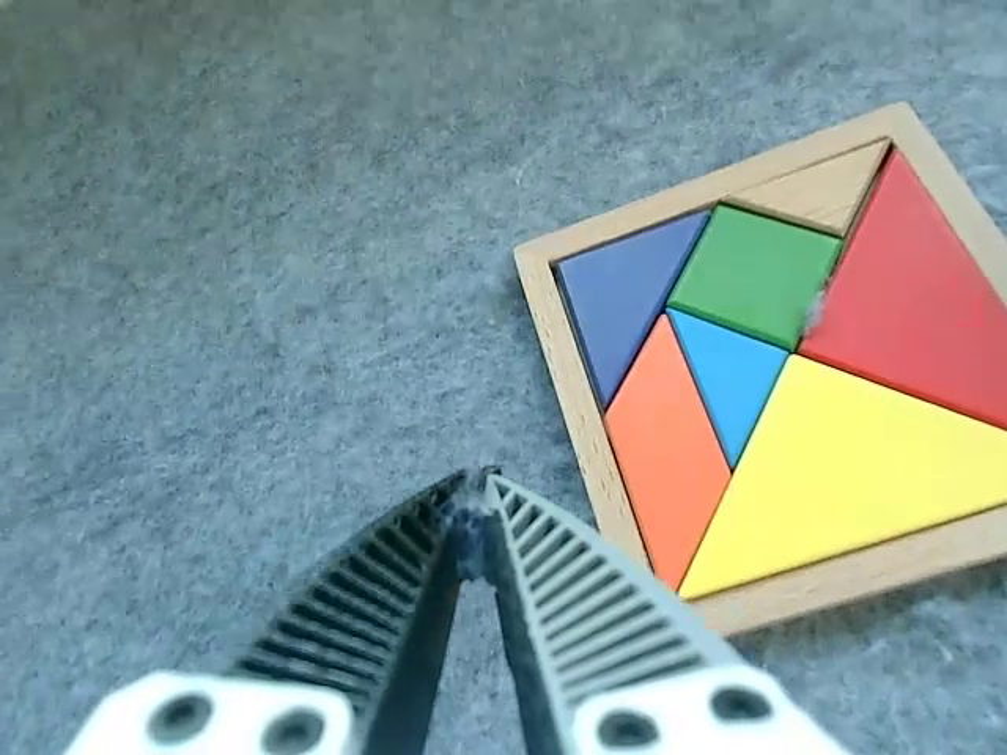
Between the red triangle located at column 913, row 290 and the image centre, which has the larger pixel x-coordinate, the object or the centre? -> the object
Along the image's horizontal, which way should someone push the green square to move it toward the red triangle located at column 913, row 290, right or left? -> right
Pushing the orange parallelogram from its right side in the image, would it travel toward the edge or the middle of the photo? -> the middle
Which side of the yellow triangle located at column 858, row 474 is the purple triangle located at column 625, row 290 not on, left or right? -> right
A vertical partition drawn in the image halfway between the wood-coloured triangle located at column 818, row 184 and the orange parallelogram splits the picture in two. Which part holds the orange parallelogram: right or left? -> left
